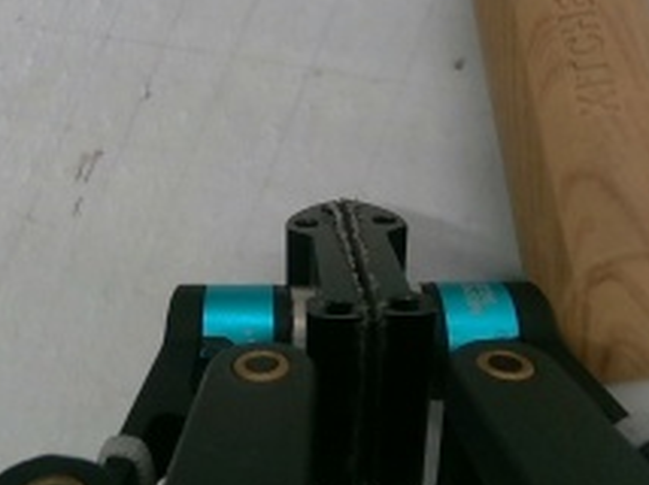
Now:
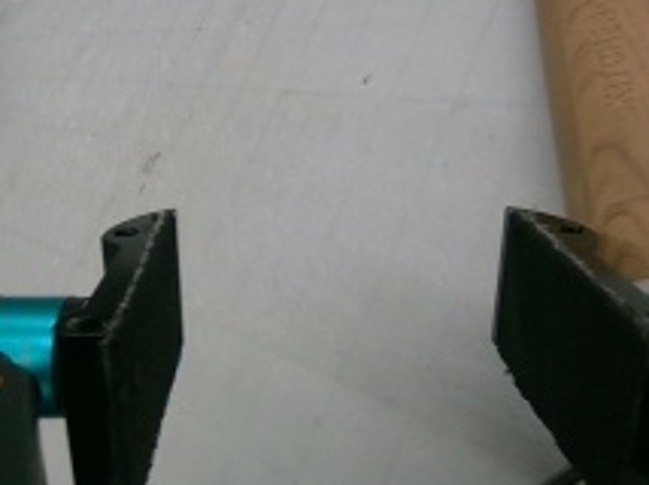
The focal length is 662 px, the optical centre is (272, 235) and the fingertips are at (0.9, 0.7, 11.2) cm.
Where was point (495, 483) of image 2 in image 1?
out of view
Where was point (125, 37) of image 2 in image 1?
out of view
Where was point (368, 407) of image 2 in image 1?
out of view
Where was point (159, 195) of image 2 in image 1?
[109, 221]
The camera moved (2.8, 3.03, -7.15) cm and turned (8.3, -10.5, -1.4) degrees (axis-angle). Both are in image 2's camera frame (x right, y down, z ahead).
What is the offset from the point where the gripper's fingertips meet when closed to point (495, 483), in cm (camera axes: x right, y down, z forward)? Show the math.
Same point in image 1: out of view, so can't triangulate
Estimated depth ≈ 11.8 cm
Right of the camera = (x - centre x) · depth / focal length = (495 - 272) · 11.8 / 662 = 4.0 cm
Down from the camera = (y - centre y) · depth / focal length = (483 - 235) · 11.8 / 662 = 4.4 cm
Offset = (right, down, depth) - fingertips = (4.0, 4.4, 11.8) - (0.9, 0.7, 11.2) = (3.1, 3.7, 0.6) cm
Between the fingers? no
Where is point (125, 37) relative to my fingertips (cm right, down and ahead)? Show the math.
Same point in image 1: out of view, so can't triangulate
Estimated depth ≈ 27.6 cm
Right of the camera = (x - centre x) · depth / focal length = (125 - 272) · 27.6 / 662 = -6.1 cm
Down from the camera = (y - centre y) · depth / focal length = (37 - 235) · 27.6 / 662 = -8.3 cm
Offset = (right, down, depth) - fingertips = (-6.1, -8.3, 27.6) - (0.9, 0.7, 11.2) = (-7.0, -9.0, 16.4) cm
Between the fingers? no
